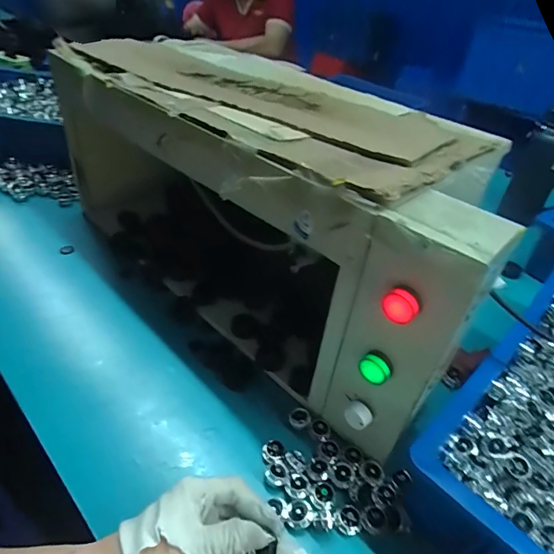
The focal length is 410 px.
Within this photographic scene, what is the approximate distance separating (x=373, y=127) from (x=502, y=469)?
394 mm

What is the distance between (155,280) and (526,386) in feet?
1.734

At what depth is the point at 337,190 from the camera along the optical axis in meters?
0.327

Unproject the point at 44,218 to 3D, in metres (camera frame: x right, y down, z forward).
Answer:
(-0.472, -0.119, 0.836)

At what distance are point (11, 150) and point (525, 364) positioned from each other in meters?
1.029

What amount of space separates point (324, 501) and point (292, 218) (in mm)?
277

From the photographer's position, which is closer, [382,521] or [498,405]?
[382,521]

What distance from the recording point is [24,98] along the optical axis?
100.6 centimetres

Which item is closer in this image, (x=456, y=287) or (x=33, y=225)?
(x=456, y=287)

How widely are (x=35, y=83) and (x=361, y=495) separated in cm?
110.6

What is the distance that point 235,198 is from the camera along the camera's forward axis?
1.368ft

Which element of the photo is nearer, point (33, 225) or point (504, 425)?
point (504, 425)

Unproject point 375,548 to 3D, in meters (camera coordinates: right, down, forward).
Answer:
(0.093, 0.256, 0.388)

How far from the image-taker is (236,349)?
0.553m

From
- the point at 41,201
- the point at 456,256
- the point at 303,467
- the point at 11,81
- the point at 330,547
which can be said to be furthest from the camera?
the point at 11,81

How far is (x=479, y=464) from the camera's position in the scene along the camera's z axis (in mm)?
410

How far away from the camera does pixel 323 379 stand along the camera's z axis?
0.451 meters

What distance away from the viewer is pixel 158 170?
0.615 m

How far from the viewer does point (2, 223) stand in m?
0.886

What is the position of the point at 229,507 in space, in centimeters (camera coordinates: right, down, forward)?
(-4.0, 19.7, 35.2)

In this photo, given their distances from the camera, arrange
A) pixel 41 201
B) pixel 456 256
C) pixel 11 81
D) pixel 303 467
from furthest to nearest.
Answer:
pixel 11 81, pixel 41 201, pixel 303 467, pixel 456 256

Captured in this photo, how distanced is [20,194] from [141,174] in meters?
0.334

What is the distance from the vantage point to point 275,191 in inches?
14.95
